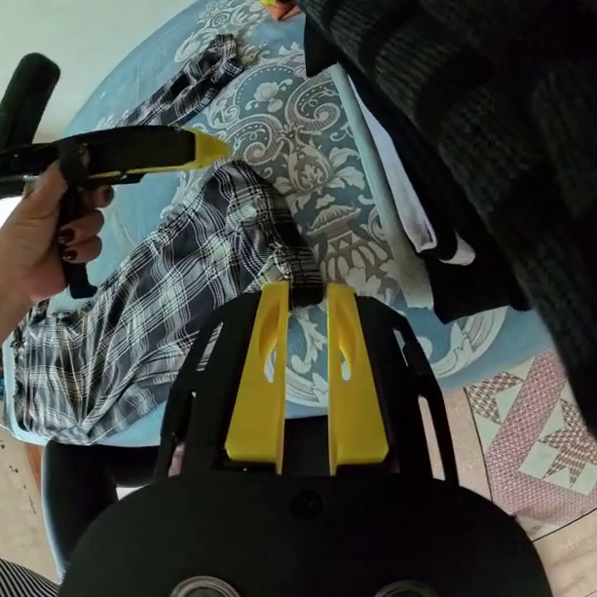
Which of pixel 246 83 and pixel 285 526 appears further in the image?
pixel 246 83

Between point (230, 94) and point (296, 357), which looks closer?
point (296, 357)

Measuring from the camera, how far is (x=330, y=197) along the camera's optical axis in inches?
9.21

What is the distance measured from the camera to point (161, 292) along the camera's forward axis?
302 mm

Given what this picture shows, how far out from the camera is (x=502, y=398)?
62.2cm

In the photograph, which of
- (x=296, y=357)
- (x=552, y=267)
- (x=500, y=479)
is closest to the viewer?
(x=552, y=267)

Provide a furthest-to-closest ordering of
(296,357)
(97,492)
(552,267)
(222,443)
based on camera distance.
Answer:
(97,492)
(296,357)
(222,443)
(552,267)

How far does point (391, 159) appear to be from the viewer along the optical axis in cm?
13.9

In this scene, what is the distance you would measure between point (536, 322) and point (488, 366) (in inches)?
2.07

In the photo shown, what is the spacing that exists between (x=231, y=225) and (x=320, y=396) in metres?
0.182

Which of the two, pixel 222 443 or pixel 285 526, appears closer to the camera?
pixel 285 526

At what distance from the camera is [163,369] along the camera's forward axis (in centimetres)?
28.2

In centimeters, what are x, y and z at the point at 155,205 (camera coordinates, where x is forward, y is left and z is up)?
(34.5, 20.3, 13.1)

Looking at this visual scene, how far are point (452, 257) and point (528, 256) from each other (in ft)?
0.327

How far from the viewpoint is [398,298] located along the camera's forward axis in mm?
200

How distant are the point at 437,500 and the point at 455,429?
2.740 feet

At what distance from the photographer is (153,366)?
29.0 centimetres

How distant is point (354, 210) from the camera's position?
224 millimetres

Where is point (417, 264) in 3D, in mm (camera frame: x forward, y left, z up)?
(164, -76, 22)

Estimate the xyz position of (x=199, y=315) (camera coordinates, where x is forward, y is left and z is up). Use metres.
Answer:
(0.268, 0.101, -0.017)

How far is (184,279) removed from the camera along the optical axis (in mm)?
287

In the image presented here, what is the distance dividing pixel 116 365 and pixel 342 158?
38.6 cm
